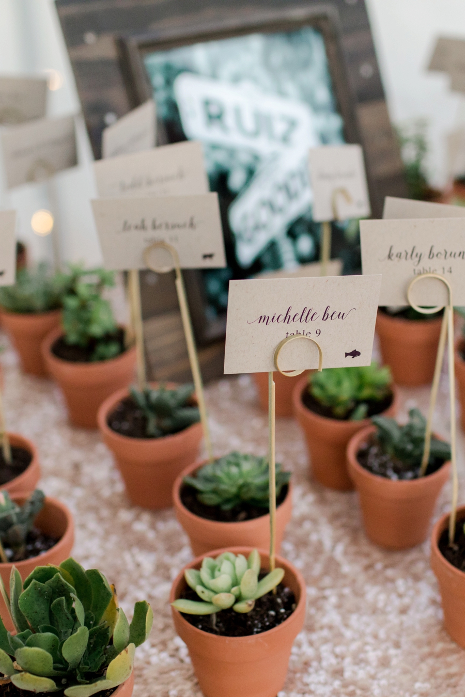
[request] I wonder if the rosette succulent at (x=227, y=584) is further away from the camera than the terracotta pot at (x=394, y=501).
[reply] nope
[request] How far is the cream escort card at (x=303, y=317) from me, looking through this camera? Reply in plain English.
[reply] Maybe 49.8 centimetres.
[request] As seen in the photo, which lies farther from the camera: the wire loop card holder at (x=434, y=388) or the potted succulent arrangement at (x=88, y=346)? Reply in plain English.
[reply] The potted succulent arrangement is the more distant one.
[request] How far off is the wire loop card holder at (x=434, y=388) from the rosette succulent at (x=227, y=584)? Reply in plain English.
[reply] Just about 17.5 centimetres.
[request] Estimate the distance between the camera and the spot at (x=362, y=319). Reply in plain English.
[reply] Close to 50.4 centimetres.
